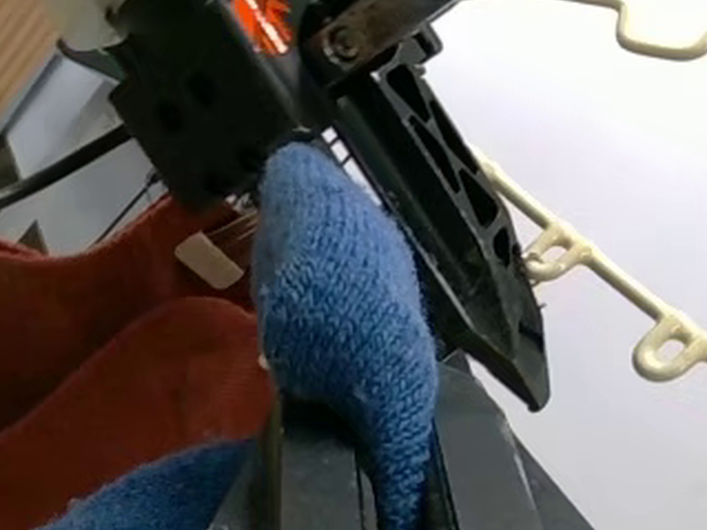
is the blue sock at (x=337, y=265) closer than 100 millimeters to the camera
Yep.
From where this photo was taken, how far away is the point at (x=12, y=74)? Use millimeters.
I'd say 490 millimeters.
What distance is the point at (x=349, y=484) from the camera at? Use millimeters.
It's about 70 millimeters away.
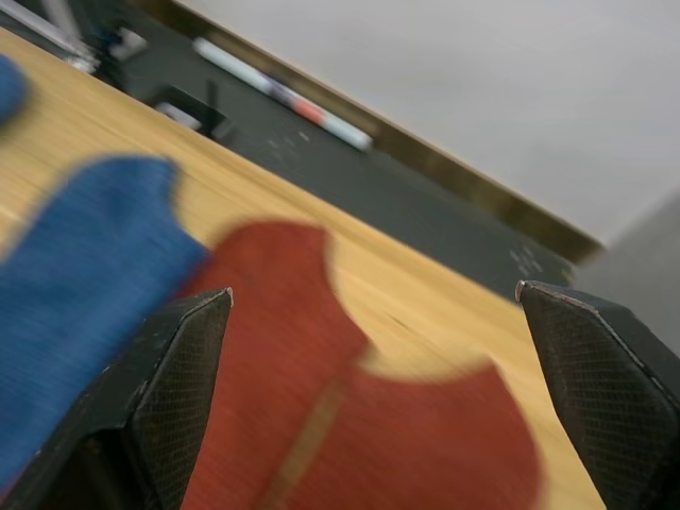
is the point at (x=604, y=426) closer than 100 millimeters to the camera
Yep.
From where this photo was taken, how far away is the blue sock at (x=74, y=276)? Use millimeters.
I'd say 189 millimeters.
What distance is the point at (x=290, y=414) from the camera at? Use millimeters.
It's about 178 millimeters away.
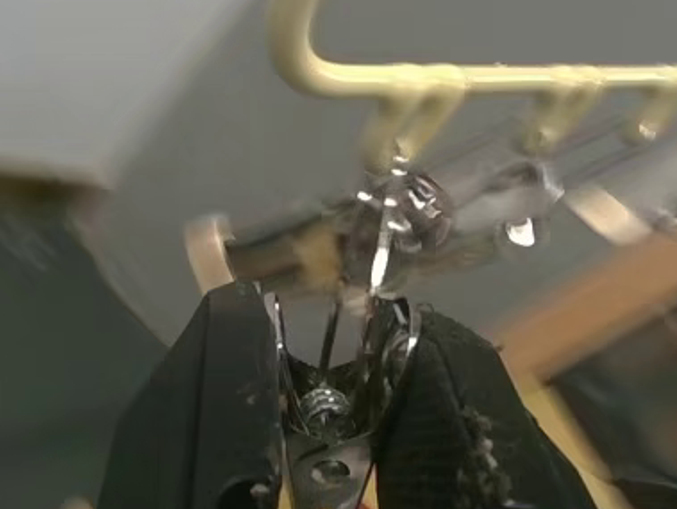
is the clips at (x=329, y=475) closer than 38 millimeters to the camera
Nope.
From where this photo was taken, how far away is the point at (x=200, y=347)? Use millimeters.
I'd say 76 millimeters.
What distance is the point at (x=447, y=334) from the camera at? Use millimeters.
It's about 86 millimeters away.
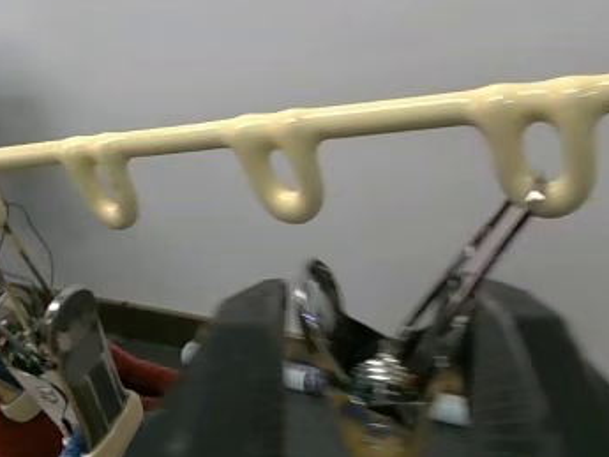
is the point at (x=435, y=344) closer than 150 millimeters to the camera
Yep.
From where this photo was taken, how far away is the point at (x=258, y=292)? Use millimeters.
I'd say 97 millimeters.
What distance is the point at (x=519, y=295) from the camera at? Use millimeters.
It's about 92 millimeters away.
